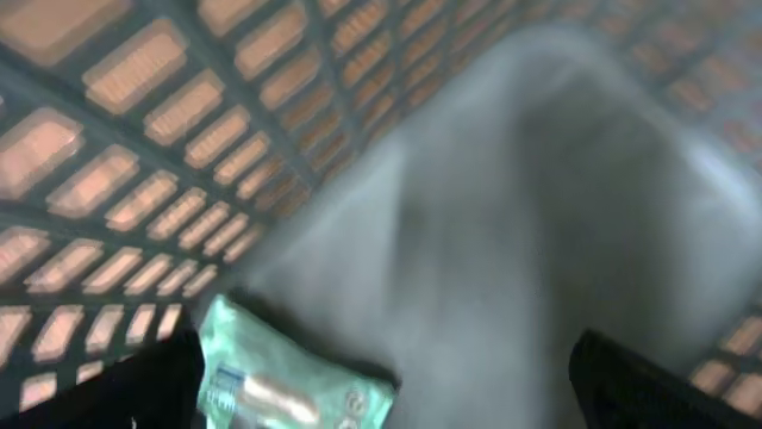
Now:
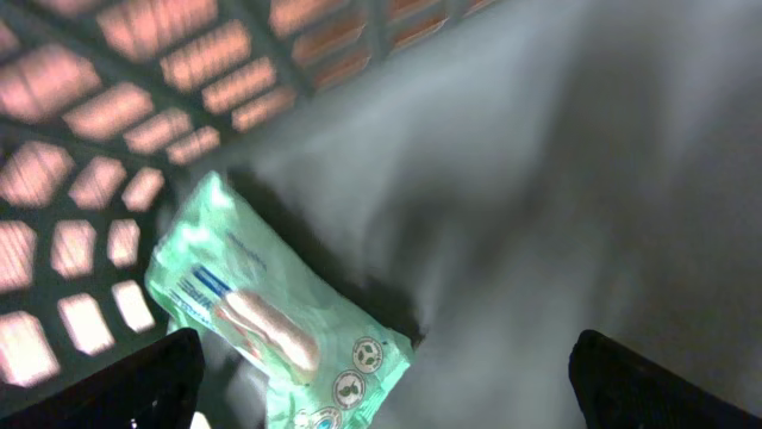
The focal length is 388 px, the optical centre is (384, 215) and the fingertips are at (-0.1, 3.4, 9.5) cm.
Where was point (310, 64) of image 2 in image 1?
[270, 206]
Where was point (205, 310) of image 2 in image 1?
[229, 396]
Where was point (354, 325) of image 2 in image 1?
[342, 383]
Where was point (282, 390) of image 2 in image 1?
out of view
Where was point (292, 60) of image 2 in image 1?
[257, 208]
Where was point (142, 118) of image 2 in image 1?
[165, 273]
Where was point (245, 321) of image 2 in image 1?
[260, 398]
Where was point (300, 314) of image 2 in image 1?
[300, 382]
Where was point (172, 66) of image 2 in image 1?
[183, 237]
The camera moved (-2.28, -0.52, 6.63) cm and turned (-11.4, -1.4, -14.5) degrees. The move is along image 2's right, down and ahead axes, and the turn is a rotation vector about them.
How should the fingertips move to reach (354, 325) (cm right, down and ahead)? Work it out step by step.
Match in image 1: (342, 383)
Lens distortion: small
With the camera's turn undone = (342, 383) rotated by (11.4, 1.4, 14.5) degrees = (325, 285)
Shift in y = 285 - 325 = -40 px
Pixels from centre = 285 - 215 = 70 px
Depth = (focal length * move down - pixels from centre * move ahead) / shift = (388 * (-0.52) - 70 * 6.63) / (-40) = (-201.76 - 464.1) / (-40) = -665.86 / (-40) = 16.6 cm
Right of the camera = (x - centre x) * depth / focal length = (354 - 384) * 16.6 / 388 = -1.3 cm
Down from the camera = (y - centre y) * depth / focal length = (325 - 215) * 16.6 / 388 = 4.7 cm
From the fingertips = (right, down, depth) - fingertips = (-1.3, 4.7, 16.6) - (-0.1, 3.4, 9.5) = (-1.2, 1.3, 7.1) cm
Between the fingers? no
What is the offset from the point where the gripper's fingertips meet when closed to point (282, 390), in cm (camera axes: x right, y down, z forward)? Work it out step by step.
Match in image 1: out of view, so can't triangulate
Estimated depth: about 14.8 cm
Right of the camera = (x - centre x) * depth / focal length = (282 - 384) * 14.8 / 388 = -3.9 cm
Down from the camera = (y - centre y) * depth / focal length = (390 - 215) * 14.8 / 388 = 6.7 cm
From the fingertips = (right, down, depth) - fingertips = (-3.9, 6.7, 14.8) - (-0.1, 3.4, 9.5) = (-3.8, 3.3, 5.3) cm
Between the fingers? no
